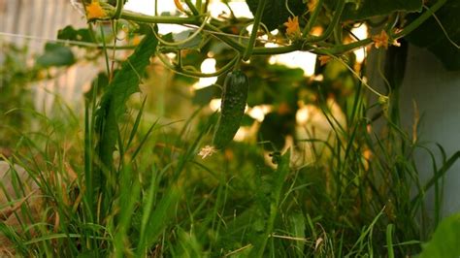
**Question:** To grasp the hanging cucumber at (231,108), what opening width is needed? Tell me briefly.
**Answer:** About 3 centimeters across.

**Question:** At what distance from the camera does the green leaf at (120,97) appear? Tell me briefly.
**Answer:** 136 centimeters or so.

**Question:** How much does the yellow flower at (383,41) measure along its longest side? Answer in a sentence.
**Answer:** I'd guess 4 centimeters.

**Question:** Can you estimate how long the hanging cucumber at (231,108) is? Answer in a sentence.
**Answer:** It's 10 centimeters long.

